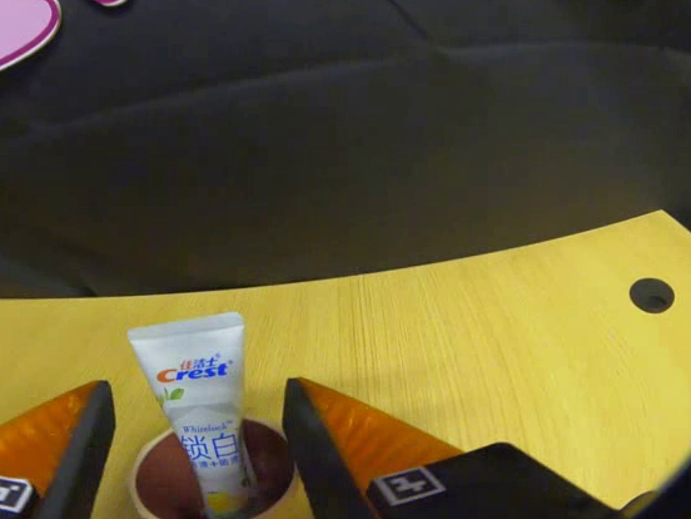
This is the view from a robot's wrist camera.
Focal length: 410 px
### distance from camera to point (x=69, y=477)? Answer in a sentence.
Its depth is about 7.1 centimetres.

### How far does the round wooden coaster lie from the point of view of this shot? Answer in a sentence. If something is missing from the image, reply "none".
none

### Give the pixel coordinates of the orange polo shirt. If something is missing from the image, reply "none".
none

